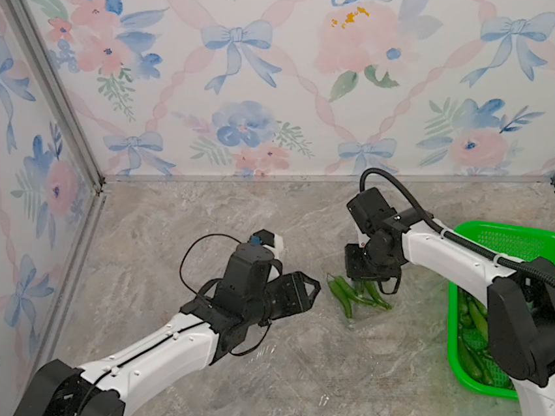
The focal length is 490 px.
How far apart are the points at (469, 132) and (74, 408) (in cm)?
100.7
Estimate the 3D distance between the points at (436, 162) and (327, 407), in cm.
67.7
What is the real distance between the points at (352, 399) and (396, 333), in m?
0.162
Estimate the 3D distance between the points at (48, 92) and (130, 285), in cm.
44.0
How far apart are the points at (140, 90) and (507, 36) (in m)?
0.777
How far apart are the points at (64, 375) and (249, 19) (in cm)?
74.4
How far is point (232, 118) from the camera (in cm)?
113.3
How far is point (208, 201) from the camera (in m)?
1.189
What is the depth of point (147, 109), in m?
1.111
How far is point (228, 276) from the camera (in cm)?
67.9
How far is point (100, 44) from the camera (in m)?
0.984
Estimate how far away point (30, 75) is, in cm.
98.9
